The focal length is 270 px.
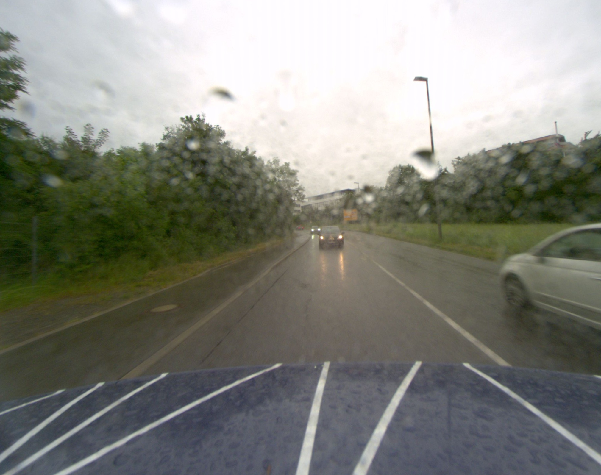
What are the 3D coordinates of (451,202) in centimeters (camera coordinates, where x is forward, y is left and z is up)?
(4053, -2406, 556)

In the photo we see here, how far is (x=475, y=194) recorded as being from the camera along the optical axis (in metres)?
31.6

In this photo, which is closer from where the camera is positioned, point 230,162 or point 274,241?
point 230,162

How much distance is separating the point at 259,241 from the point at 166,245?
11767mm

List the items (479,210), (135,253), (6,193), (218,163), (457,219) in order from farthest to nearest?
(457,219) > (479,210) > (218,163) > (6,193) > (135,253)

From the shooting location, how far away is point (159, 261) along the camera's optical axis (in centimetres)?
953

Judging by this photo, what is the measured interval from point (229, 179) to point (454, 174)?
36986mm

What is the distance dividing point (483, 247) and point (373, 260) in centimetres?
493

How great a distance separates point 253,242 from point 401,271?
1288 cm

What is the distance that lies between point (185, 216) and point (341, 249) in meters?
10.1

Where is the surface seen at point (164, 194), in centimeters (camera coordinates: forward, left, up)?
(1141, 535, 174)

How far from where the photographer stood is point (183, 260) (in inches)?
435

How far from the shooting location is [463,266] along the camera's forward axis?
9.18 meters

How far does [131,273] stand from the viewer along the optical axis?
8.79 metres

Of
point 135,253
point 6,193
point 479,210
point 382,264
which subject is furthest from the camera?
point 479,210

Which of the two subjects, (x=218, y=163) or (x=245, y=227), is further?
(x=245, y=227)

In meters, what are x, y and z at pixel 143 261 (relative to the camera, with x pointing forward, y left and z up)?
(9.35, 5.00, -0.75)

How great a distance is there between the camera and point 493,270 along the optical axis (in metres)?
8.19

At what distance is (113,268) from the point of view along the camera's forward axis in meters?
8.93

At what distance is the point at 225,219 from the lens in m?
15.8

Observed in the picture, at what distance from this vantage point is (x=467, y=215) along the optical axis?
111 feet

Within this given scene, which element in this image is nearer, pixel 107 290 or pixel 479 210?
pixel 107 290

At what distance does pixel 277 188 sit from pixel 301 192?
7387 millimetres
